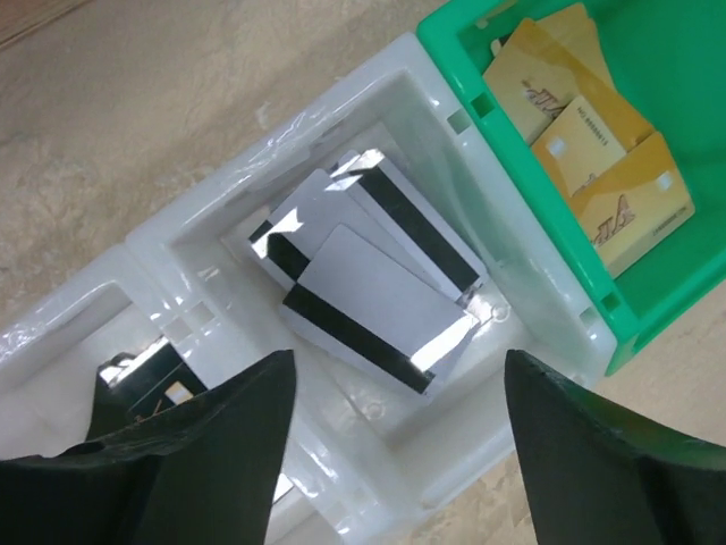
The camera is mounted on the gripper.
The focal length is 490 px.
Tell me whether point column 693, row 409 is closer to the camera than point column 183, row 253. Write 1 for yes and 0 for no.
0
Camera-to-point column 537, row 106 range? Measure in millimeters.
243
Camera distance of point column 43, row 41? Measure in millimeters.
231
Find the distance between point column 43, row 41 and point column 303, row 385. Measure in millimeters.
192
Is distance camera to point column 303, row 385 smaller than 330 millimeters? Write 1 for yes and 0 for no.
1
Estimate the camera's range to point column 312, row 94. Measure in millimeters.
244
